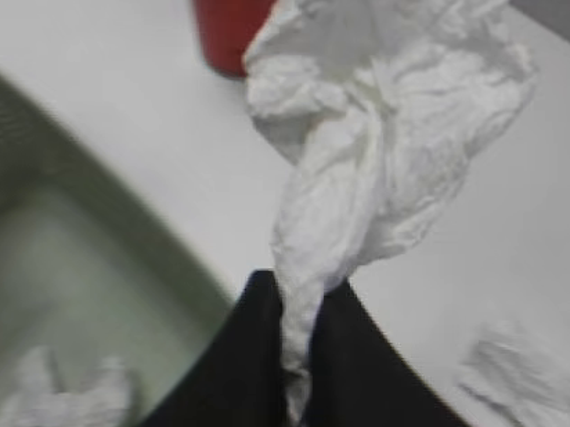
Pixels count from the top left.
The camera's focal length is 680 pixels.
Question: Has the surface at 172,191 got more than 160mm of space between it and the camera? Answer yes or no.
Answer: Yes.

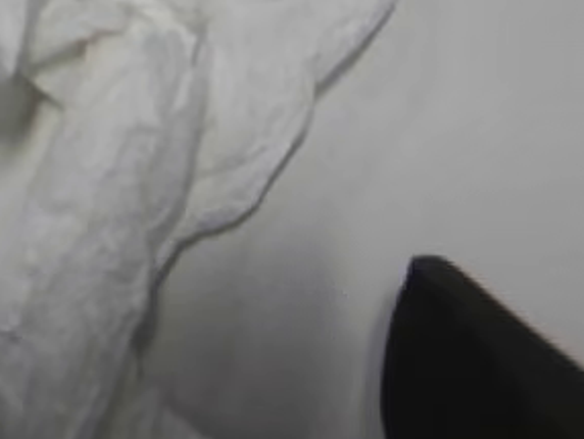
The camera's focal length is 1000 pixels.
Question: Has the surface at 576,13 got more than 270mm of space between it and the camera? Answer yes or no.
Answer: No.

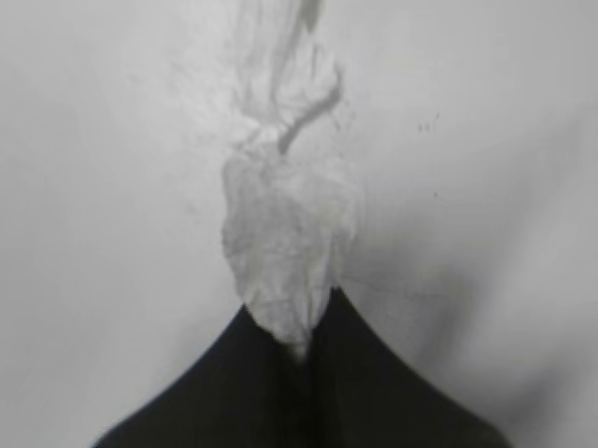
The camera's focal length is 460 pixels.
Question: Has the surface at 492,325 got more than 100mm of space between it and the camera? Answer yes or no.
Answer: Yes.

